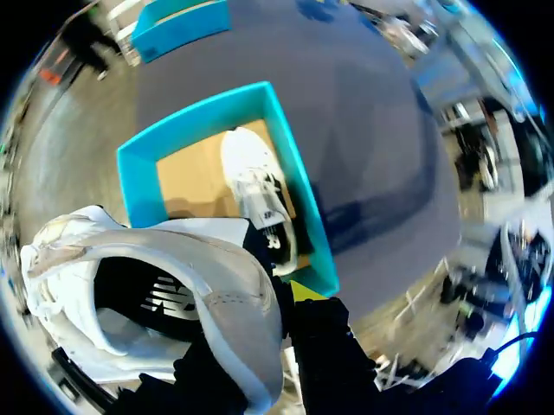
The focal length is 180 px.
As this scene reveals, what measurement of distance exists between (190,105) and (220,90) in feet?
0.27

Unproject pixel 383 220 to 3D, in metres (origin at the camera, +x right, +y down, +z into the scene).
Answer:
(0.283, 0.022, 0.423)

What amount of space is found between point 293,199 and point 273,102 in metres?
0.20

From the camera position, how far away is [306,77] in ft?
1.28

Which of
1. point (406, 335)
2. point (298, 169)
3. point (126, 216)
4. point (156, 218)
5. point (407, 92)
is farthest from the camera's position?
point (406, 335)

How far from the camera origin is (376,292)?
434 mm

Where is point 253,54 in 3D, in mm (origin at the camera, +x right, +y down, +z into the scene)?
(-63, -445, 374)

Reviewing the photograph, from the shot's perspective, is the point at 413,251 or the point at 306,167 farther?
the point at 413,251

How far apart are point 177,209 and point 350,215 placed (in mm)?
405

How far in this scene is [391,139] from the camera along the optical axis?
415 mm

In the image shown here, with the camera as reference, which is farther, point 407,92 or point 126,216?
point 407,92

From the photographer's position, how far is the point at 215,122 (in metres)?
0.32

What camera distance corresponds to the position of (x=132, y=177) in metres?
0.27

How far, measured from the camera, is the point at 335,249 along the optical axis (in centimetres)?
41.5

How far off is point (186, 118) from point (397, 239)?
579 mm

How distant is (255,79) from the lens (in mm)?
380

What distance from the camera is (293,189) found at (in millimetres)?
345

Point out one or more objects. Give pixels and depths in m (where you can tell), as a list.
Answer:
- white low-top sneaker (173, 285)
- held shoe (215, 285)
- open teal cardboard shoebox (139, 161): 0.294 m
